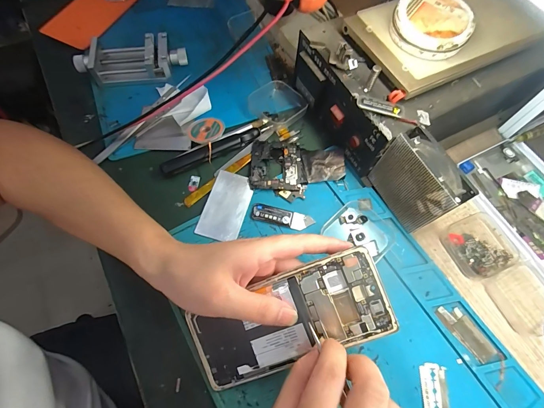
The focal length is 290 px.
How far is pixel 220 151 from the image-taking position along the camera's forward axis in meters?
0.346

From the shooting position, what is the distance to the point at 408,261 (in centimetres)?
30.4

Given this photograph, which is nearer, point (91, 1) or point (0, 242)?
point (91, 1)

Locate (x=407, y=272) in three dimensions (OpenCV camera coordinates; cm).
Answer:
(14.0, 7.1, 30.0)

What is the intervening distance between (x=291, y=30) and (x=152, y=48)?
0.196 m

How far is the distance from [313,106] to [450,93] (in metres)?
0.143

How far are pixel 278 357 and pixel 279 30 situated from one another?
0.423 meters

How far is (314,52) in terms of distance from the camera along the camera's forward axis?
0.315 meters

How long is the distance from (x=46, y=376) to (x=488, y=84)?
541 millimetres

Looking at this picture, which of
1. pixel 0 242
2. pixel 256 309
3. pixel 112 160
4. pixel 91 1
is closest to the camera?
pixel 256 309

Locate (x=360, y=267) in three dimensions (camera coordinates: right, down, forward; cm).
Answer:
(7.1, 5.1, 23.6)

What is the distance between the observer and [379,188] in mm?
328

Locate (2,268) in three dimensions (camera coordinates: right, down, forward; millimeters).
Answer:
(-924, 221, 998)

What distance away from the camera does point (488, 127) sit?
379 mm

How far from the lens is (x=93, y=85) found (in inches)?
15.18

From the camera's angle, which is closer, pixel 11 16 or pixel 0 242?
pixel 11 16

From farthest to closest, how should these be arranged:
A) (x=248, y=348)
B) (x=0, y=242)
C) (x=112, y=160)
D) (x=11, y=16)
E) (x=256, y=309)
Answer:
(x=0, y=242) > (x=11, y=16) > (x=112, y=160) > (x=248, y=348) > (x=256, y=309)

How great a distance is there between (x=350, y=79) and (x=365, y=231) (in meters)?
0.158

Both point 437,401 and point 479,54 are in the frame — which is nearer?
point 437,401

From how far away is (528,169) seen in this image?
0.362 m

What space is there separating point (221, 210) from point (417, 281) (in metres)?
0.218

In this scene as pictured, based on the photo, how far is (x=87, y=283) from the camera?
102.6cm

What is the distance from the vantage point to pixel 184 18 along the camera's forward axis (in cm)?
44.1
